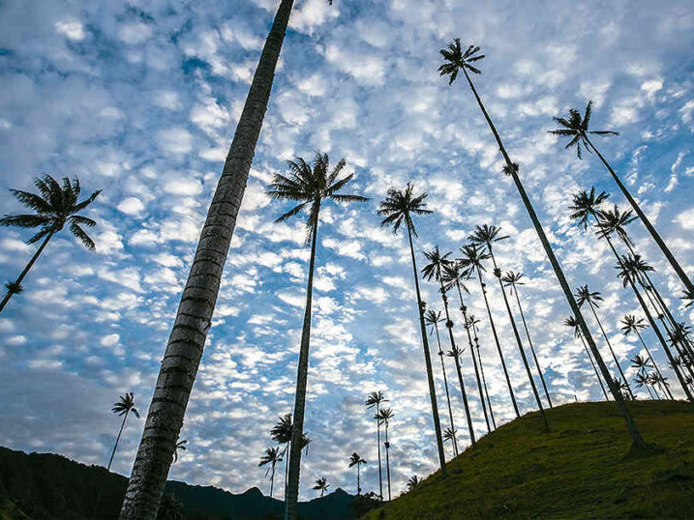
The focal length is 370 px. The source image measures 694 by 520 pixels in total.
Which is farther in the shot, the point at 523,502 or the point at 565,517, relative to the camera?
the point at 523,502

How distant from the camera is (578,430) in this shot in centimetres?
3007

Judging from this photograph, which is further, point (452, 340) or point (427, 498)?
point (452, 340)

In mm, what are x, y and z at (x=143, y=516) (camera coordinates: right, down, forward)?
(-1566, 1986, 2973)

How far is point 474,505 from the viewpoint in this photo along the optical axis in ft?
56.3

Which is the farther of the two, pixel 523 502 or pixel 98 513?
pixel 98 513

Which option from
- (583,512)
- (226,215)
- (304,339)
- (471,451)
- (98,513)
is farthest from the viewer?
(98,513)

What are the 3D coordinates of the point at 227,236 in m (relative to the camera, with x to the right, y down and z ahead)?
(-1.40, -0.29, 4.48)

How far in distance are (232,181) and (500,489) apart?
20.9 m

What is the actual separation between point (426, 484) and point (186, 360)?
105 feet

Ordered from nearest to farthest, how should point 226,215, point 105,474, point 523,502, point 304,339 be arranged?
1. point 226,215
2. point 523,502
3. point 304,339
4. point 105,474

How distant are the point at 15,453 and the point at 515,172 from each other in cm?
8081

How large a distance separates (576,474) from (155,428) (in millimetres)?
19919

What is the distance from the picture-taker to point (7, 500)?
1355 inches

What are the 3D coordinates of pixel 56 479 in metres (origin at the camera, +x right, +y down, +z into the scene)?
(-48.71, 36.97, 65.44)

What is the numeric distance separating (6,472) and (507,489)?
2584 inches

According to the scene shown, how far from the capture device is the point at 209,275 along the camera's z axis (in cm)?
414

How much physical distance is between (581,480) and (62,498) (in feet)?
239

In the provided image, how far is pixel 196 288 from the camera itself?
4.02 m

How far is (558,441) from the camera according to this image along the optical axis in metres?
27.4

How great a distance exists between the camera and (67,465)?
71.4 metres

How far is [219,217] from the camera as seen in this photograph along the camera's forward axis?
15.1 feet

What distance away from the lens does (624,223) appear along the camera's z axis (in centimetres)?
3436
